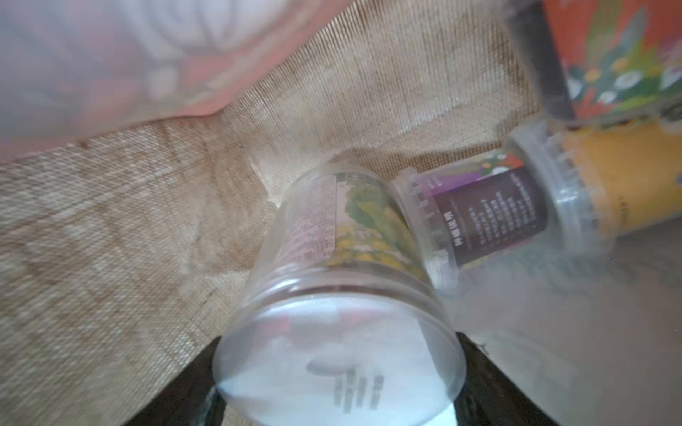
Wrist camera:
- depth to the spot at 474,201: 121 millimeters.
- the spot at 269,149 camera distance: 188 millimeters.
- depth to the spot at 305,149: 182 millimeters.
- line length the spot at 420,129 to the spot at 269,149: 113 millimeters.
